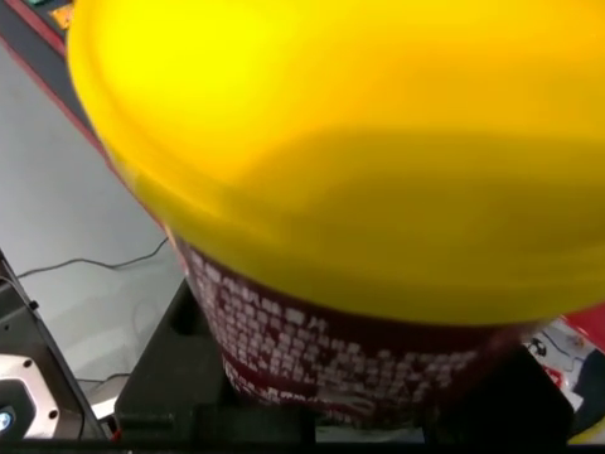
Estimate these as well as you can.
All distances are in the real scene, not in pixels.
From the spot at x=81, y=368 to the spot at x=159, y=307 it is 27 cm.
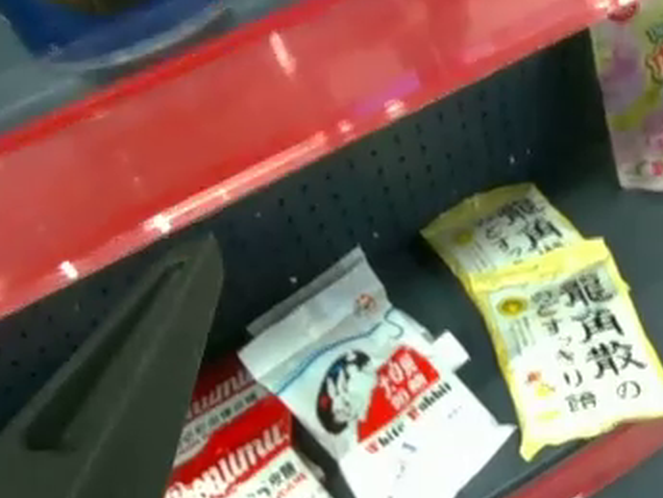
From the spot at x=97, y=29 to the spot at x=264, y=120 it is 5 cm.
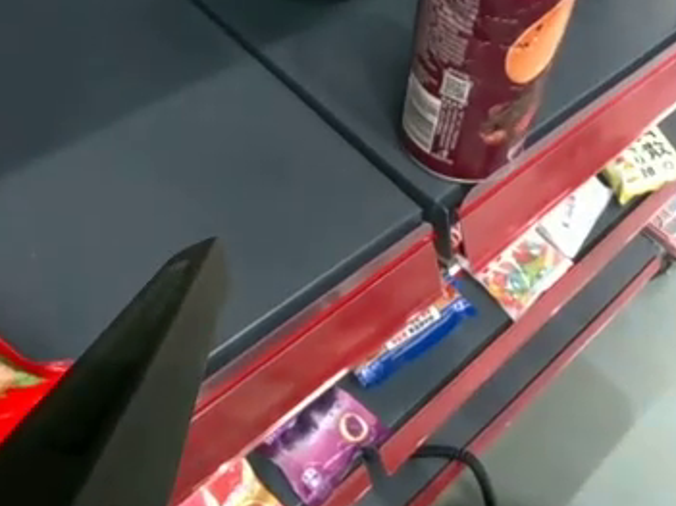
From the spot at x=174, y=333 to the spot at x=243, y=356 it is 16 cm.
